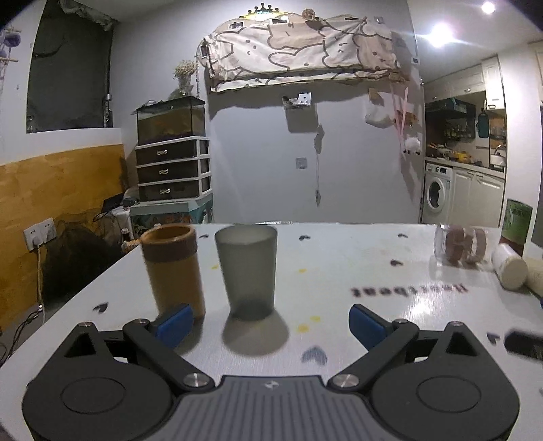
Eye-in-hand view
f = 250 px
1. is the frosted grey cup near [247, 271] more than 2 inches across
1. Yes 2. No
1
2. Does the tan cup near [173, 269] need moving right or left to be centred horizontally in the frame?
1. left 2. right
2
